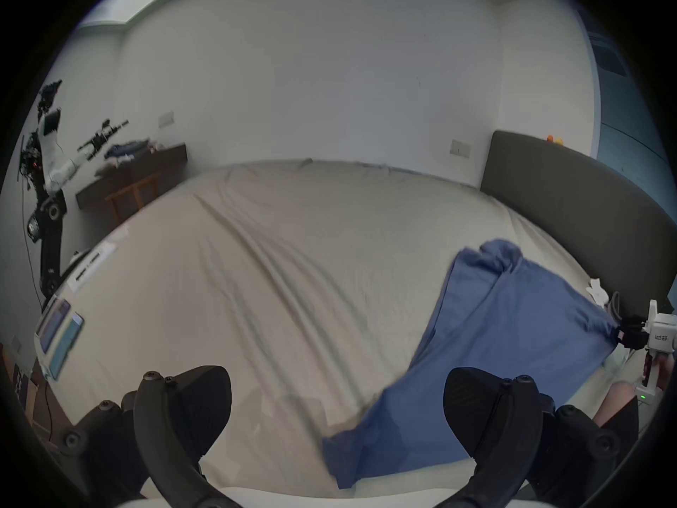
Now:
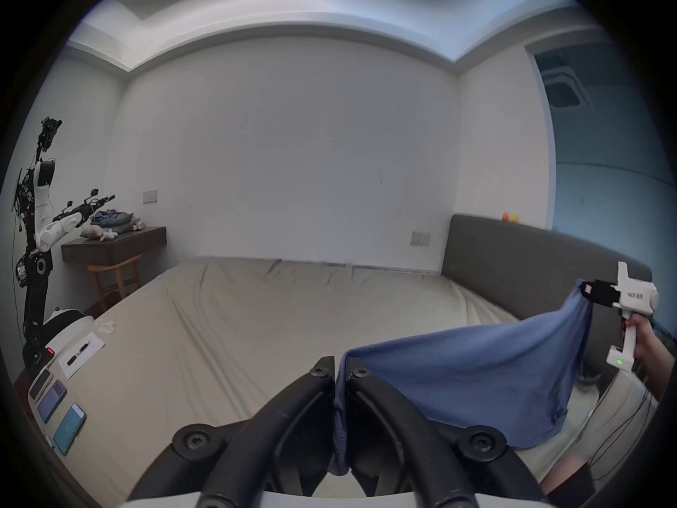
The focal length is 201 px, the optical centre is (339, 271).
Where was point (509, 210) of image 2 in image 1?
[553, 133]
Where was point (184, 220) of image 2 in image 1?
[205, 132]
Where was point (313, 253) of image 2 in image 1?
[346, 152]
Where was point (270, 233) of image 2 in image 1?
[300, 133]
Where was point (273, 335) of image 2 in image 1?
[309, 207]
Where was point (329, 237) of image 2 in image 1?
[364, 136]
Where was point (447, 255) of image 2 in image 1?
[487, 171]
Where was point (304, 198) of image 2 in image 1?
[336, 96]
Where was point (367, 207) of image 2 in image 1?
[405, 108]
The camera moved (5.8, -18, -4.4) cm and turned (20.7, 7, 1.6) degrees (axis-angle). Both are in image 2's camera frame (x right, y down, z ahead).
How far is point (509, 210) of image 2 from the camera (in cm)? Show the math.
In image 1: (553, 133)
Lens distortion: too large to triangulate
Depth ≈ 89.6 cm
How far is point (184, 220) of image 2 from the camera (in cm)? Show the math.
In image 1: (205, 132)
Lens distortion: too large to triangulate
Depth ≈ 117.4 cm
